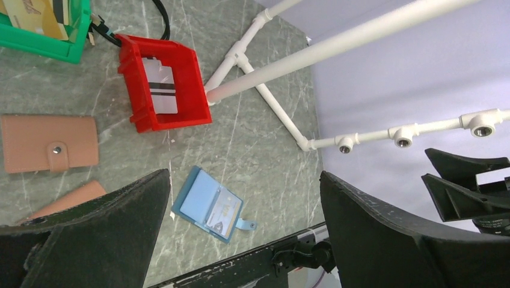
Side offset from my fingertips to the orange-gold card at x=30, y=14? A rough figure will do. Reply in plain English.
Should be 316 mm left.
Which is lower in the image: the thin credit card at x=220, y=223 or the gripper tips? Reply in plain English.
The thin credit card at x=220, y=223 is lower in the image.
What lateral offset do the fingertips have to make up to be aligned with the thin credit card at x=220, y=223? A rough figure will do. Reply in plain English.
Probably 67 mm left.
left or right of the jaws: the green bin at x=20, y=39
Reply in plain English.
Confirmed: left.
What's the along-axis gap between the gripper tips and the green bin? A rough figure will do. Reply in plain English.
The green bin is 233 mm ahead.
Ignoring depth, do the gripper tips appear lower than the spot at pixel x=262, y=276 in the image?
No.
